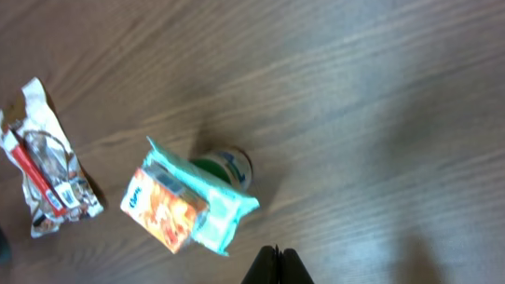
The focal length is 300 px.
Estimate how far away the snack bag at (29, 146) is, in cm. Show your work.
Actual size ≈ 21.0 cm
Edge pixels: (10, 106), (66, 220)
Size in pixels = √((66 − 10)² + (220 − 106)²) = 127 px
Distance from the camera = focal length × actual size ÷ size in pixels = 300 × 21.0 ÷ 127 = 49.6 cm
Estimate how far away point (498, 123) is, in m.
0.296
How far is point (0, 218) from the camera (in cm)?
58.5
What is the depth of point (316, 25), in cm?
32.2
